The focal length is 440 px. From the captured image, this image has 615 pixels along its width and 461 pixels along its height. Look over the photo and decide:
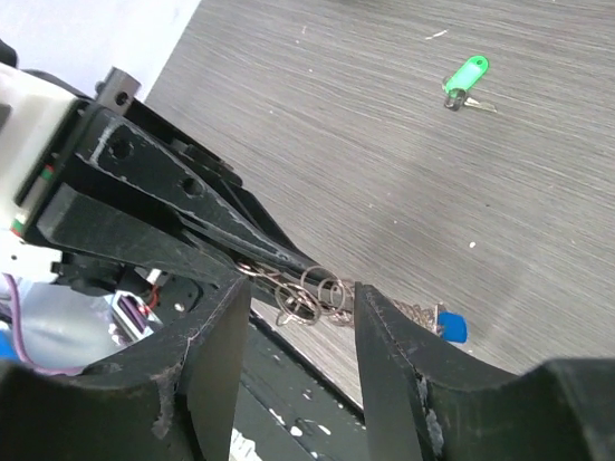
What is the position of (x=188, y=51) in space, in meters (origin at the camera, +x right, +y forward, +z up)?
(-0.191, 0.700, 0.285)

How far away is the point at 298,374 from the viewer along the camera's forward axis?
0.461 metres

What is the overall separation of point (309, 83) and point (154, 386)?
1.763 feet

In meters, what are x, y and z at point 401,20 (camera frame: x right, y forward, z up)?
(0.109, 0.508, 0.243)

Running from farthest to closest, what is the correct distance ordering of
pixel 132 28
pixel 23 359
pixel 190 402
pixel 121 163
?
1. pixel 132 28
2. pixel 23 359
3. pixel 121 163
4. pixel 190 402

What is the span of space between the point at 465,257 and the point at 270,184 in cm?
25.2

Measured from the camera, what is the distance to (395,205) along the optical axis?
0.454m

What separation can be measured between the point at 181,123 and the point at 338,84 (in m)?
0.266

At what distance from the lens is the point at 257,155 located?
22.39 inches

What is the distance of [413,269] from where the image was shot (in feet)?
1.404

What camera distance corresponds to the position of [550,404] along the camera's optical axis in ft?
0.119

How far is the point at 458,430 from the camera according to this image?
0.052 m

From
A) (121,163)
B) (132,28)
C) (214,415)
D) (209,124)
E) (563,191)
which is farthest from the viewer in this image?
(132,28)

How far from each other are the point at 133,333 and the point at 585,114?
0.589 metres

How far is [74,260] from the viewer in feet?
1.561

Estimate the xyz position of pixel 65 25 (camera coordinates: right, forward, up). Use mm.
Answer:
(-360, 649, 305)

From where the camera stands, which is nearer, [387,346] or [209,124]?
[387,346]

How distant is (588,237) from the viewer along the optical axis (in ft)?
1.179

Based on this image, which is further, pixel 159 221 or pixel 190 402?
pixel 159 221

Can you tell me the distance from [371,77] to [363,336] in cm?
44.4

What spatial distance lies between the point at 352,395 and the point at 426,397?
39.5 cm

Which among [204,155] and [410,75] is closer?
[204,155]

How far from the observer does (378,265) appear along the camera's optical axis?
447 mm
